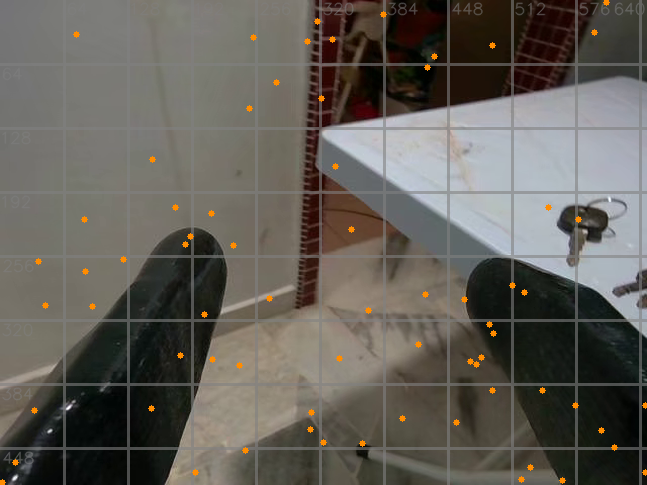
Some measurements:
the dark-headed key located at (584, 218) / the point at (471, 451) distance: 74.1 cm.
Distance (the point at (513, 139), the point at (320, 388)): 72.7 cm.
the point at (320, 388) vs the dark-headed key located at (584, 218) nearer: The dark-headed key located at (584, 218).
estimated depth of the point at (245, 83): 79.4 cm.
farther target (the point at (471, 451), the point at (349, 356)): The point at (349, 356).
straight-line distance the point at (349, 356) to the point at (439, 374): 23.4 cm.
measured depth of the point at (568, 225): 32.9 cm.
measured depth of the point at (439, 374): 104.6 cm.
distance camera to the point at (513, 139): 49.3 cm.
